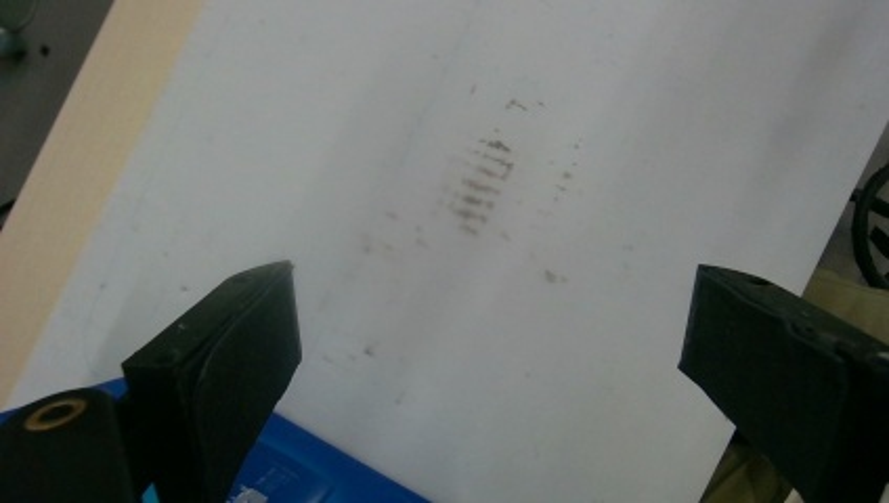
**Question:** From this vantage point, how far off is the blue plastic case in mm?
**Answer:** roughly 305 mm

